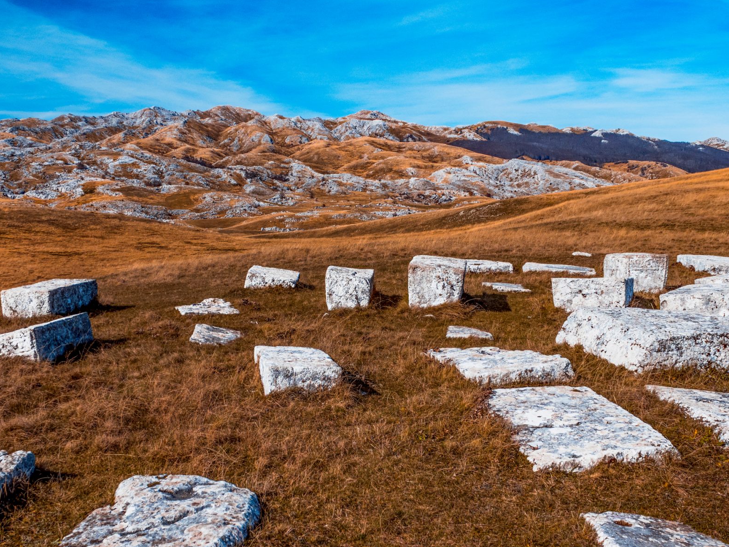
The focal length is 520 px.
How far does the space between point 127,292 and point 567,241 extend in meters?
21.6

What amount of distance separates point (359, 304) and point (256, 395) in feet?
23.3

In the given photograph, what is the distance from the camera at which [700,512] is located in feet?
19.3

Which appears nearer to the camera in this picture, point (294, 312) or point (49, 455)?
point (49, 455)

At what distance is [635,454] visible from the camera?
22.1ft

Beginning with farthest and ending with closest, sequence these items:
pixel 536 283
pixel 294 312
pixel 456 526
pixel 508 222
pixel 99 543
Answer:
pixel 508 222, pixel 536 283, pixel 294 312, pixel 456 526, pixel 99 543

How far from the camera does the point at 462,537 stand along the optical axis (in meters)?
5.16

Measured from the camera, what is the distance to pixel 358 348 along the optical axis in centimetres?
1148

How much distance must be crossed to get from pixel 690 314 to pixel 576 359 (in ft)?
8.65

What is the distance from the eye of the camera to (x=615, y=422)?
7.50 m

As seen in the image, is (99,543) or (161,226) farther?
(161,226)

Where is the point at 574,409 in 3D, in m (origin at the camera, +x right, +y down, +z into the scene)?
(2.92, 1.96, 7.87)

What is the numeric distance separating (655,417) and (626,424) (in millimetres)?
814

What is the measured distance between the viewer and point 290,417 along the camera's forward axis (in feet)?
25.5

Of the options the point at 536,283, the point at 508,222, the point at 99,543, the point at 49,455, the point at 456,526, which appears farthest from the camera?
the point at 508,222

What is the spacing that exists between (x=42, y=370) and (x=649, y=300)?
1661 cm

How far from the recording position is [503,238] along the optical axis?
29.9 meters

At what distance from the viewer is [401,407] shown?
27.4 ft

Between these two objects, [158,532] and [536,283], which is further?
[536,283]

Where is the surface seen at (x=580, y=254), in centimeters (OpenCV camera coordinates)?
(941, -77, 2520)

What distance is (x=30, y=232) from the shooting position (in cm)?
4225

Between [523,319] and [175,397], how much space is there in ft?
32.1

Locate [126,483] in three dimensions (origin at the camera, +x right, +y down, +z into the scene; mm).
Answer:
(-2697, 2389, 5467)
